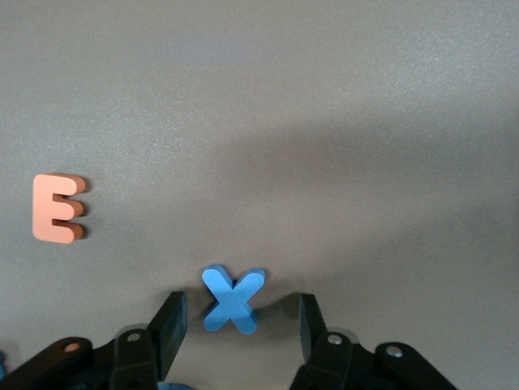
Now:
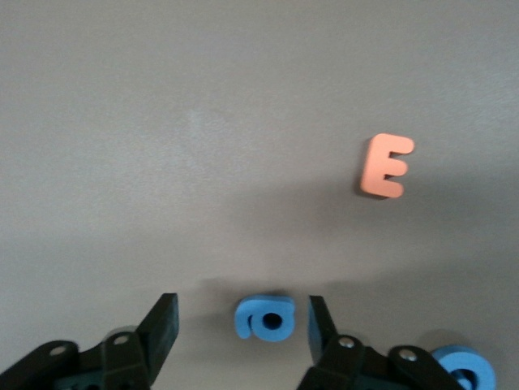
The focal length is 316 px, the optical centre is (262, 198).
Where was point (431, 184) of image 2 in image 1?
[117, 223]
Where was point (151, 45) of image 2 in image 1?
out of view
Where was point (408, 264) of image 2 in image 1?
[108, 307]
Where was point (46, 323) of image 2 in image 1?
out of view
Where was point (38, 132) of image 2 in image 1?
out of view
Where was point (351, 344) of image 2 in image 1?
on the gripper
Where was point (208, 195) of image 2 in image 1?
out of view
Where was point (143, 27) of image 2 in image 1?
out of view
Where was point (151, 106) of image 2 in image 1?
out of view
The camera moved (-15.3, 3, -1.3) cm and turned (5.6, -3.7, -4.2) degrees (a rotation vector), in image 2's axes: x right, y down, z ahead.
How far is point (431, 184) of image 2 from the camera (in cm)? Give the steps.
Same point in image 1: (117, 223)
Lens distortion: small
Without the rotation = (117, 223) rotated by (-5.6, 3.7, 4.2) degrees = (137, 243)
Shift in x = 137 - 431 = -294 px
Pixels from centre = 137 - 262 = -125 px
Depth = (focal length · move right - pixels from centre · move ahead) / shift = (316 · (-15.3) - (-125) · (-1.3)) / (-294) = (-4834.8 - 162.5) / (-294) = -4997.3 / (-294) = 17.0 cm
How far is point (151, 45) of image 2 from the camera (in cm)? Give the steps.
Same point in image 1: out of view, so can't triangulate
Estimated depth ≈ 17.8 cm
